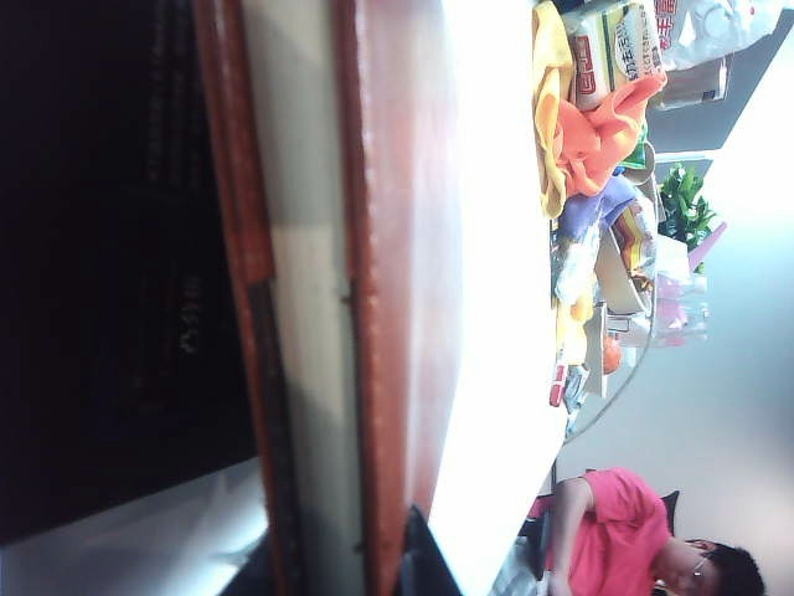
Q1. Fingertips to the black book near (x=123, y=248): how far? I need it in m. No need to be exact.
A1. 0.08 m

